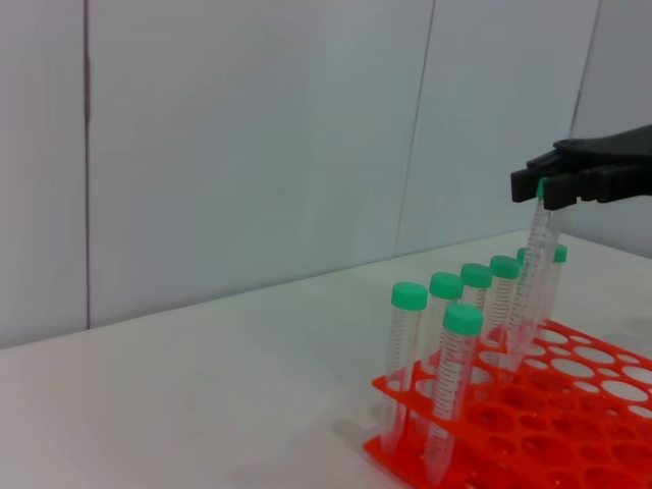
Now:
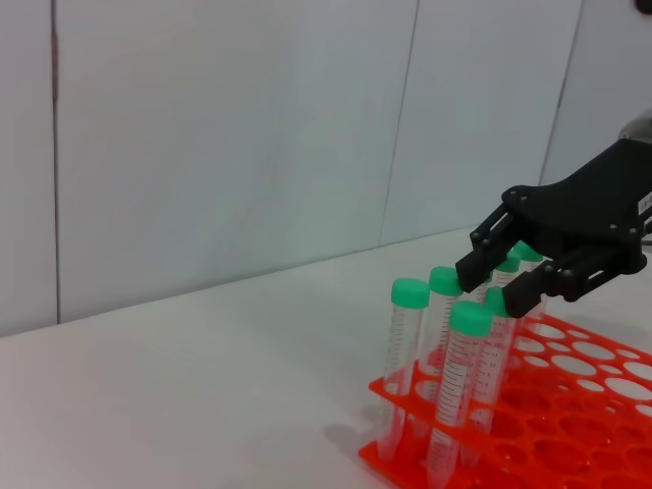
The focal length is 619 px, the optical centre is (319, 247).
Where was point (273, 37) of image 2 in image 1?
[290, 59]
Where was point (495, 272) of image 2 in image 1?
[495, 278]
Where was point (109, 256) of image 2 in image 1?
[136, 264]
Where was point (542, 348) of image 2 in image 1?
[543, 352]
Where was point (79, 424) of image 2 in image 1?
[107, 416]
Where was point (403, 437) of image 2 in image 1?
[405, 432]
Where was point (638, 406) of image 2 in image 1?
[630, 407]
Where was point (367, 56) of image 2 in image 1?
[380, 75]
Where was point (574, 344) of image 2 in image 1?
[575, 349]
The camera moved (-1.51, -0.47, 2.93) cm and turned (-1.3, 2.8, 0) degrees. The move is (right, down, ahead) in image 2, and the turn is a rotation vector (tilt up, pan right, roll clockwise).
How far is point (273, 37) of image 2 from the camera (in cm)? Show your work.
In image 1: (290, 59)
Lens distortion: small
Corrected for the turn = (290, 59) rotated by (1.3, -2.8, 0) degrees = (259, 43)
Shift in x = 259 - 273 = -14 px
Pixels from centre = 259 - 319 = -60 px
Depth = (focal length · move right - pixels from centre · move ahead) / shift = (619 · (-1.51) - (-60) · 2.93) / (-14) = (-934.69 - (-175.8)) / (-14) = -758.89 / (-14) = 54.2 cm
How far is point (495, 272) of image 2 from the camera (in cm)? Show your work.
In image 1: (495, 278)
Lens distortion: small
Corrected for the turn = (495, 278) rotated by (1.3, -2.8, 0) degrees = (463, 264)
Shift in x = 463 - 495 = -32 px
Pixels from centre = 463 - 319 = 144 px
Depth = (focal length · move right - pixels from centre · move ahead) / shift = (619 · (-1.51) - 144 · 2.93) / (-32) = (-934.69 - 421.92) / (-32) = -1356.61 / (-32) = 42.4 cm
